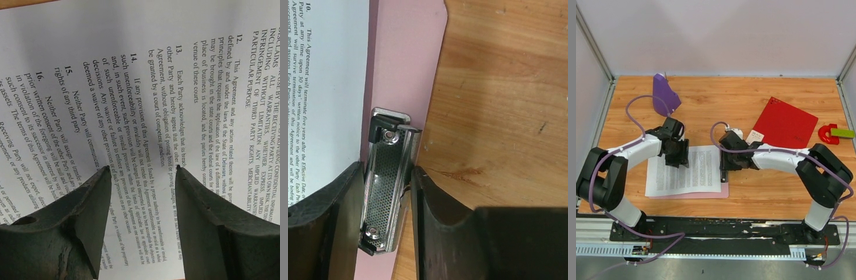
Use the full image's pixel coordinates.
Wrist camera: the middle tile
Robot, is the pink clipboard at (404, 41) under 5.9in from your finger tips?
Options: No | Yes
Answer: Yes
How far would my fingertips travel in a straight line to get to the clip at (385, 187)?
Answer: 1.2cm
